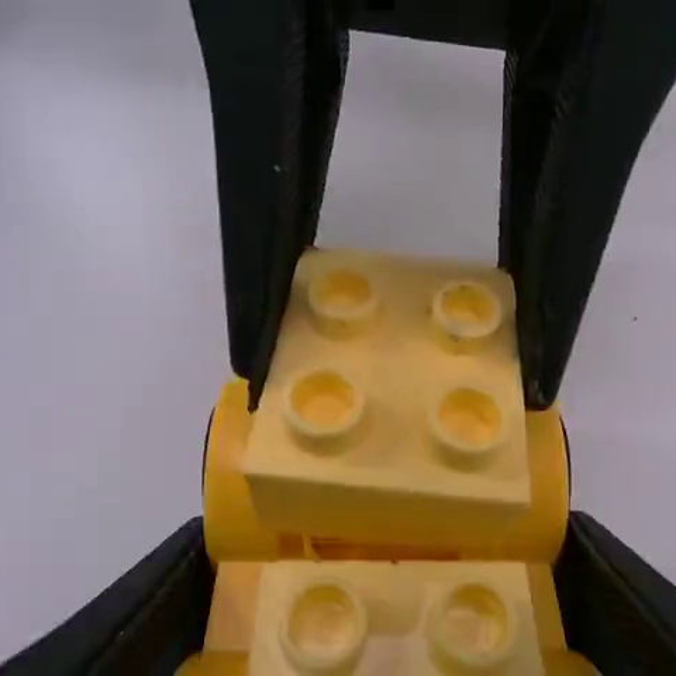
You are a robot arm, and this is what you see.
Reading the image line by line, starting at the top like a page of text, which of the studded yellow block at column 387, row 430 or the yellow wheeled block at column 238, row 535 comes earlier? The studded yellow block.
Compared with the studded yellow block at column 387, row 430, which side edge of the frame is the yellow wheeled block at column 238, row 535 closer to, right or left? Left.
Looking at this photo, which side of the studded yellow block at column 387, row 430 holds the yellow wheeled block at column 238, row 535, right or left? Left.
